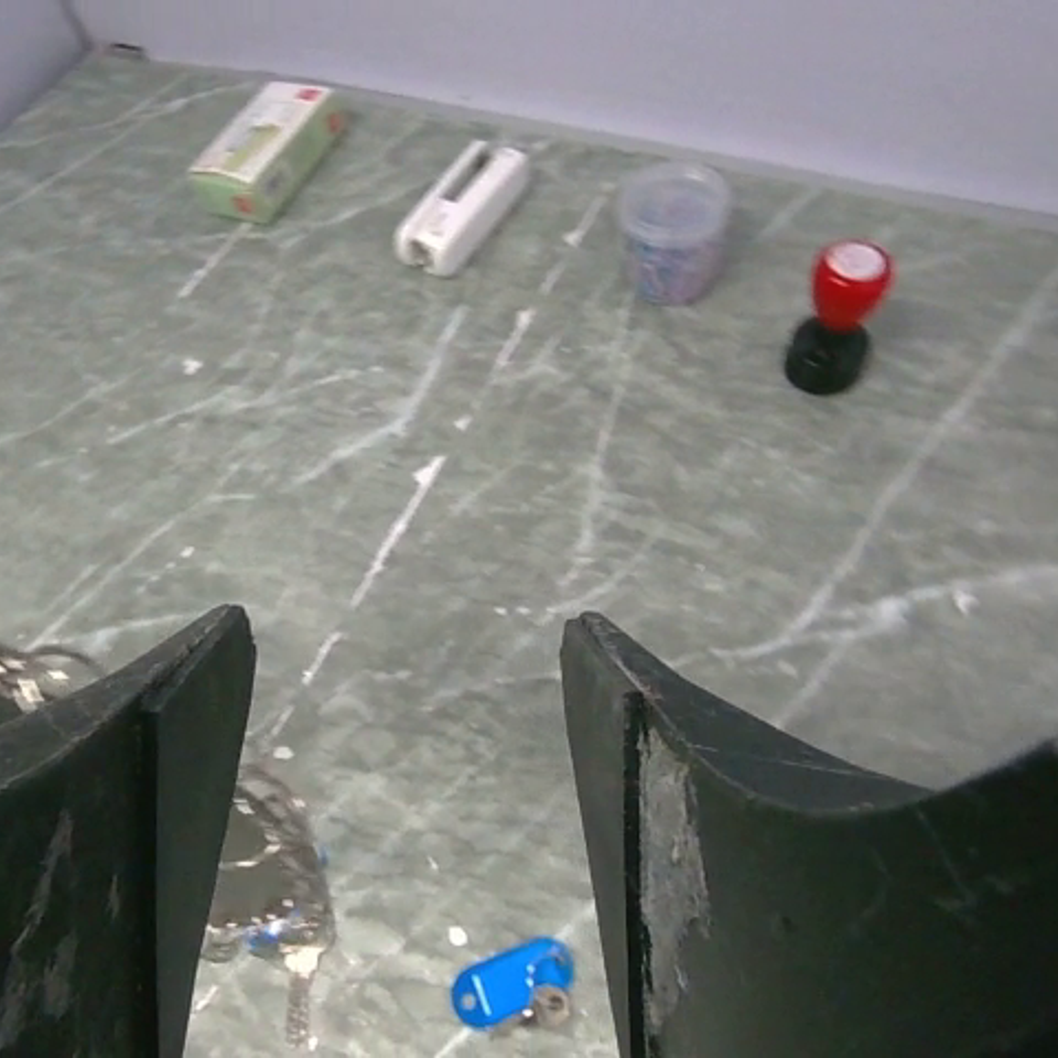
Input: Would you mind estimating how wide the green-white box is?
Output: 6.4 cm
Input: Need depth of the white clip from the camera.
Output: 54.2 cm
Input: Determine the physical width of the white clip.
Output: 4.7 cm
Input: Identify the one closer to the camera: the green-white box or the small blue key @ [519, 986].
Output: The small blue key
